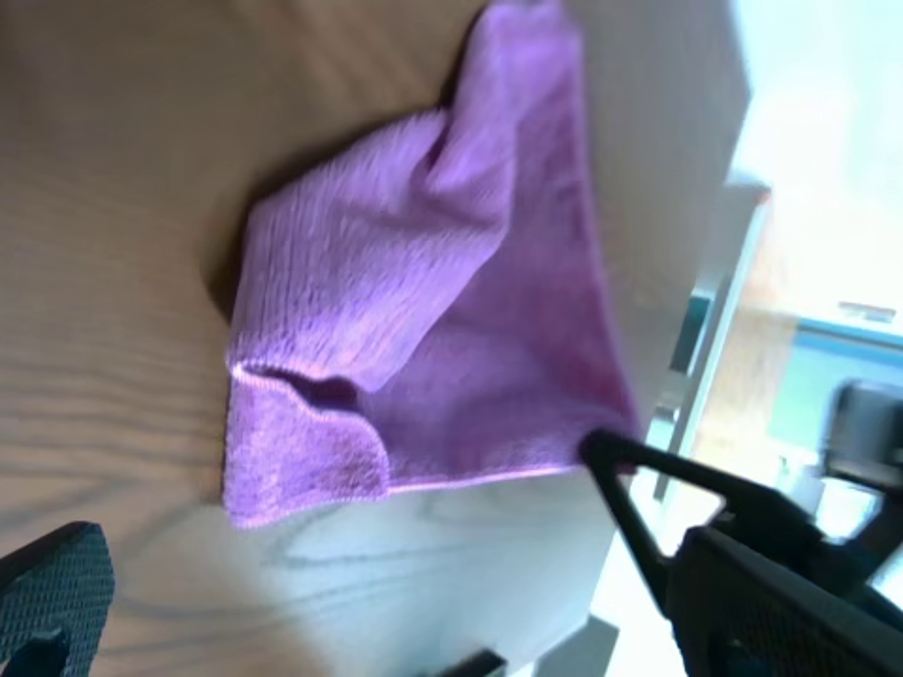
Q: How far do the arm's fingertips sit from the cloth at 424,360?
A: About 9.1 inches
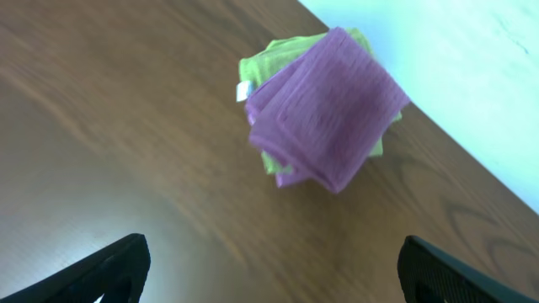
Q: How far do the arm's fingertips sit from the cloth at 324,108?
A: About 8.1 inches
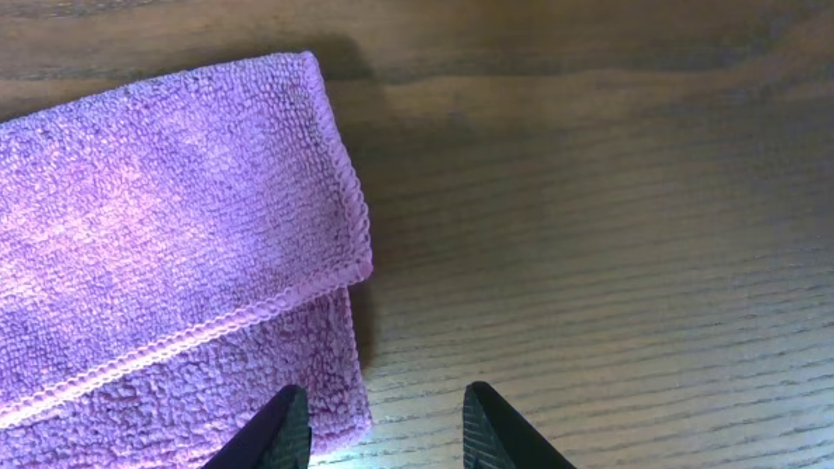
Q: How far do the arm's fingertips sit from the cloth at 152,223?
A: About 3.1 inches
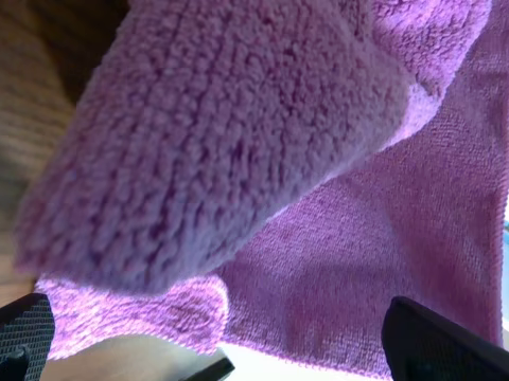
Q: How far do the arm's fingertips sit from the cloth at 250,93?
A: About 2.4 inches
